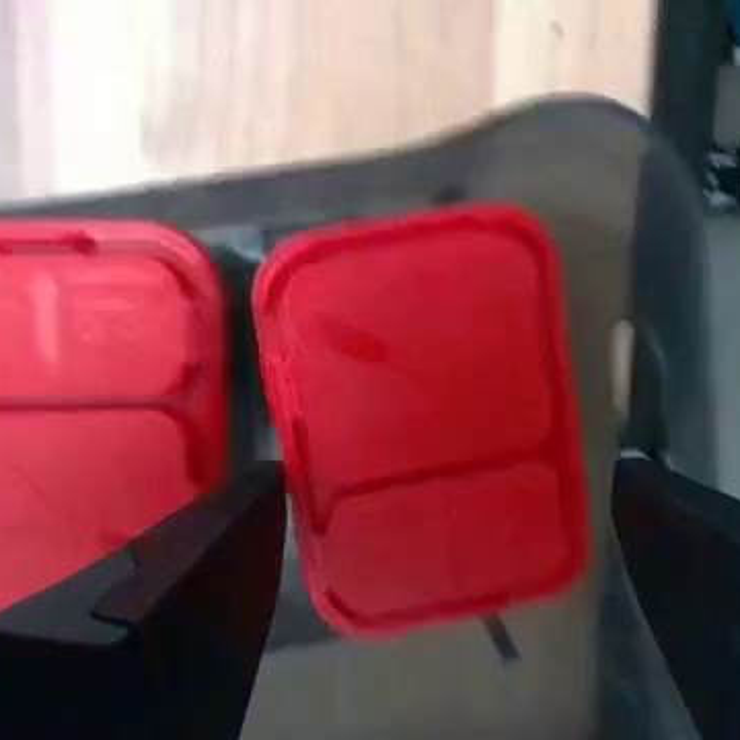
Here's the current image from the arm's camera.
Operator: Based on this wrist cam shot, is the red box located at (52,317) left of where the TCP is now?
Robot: yes
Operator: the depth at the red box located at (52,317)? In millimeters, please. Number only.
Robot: 95
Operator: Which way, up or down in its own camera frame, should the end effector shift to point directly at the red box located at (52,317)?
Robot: up
